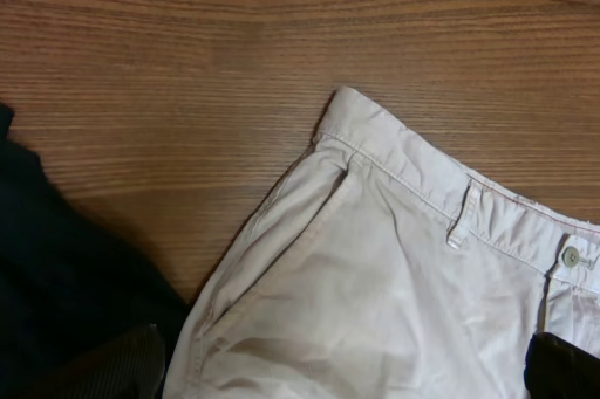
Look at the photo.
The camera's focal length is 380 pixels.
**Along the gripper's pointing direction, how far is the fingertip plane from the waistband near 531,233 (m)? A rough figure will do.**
0.21 m

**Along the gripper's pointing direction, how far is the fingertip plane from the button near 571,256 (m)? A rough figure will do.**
0.20 m

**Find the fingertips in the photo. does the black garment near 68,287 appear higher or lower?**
higher

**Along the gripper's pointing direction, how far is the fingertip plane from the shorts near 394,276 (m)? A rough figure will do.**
0.17 m

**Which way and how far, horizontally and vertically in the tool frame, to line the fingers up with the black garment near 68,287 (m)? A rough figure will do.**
0.17 m to the left, 0.07 m down

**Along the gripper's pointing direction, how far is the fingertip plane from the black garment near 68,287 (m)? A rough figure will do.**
0.12 m

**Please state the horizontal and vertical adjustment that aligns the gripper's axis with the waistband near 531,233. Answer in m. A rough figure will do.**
0.15 m to the right, 0.08 m down

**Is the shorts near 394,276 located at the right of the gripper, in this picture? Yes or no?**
yes

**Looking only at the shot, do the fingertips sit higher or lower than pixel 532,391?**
higher

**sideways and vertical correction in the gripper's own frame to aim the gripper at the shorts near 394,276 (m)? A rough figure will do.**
0.04 m to the right, 0.10 m down

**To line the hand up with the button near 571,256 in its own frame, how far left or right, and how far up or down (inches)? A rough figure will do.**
8 in to the right, 4 in down

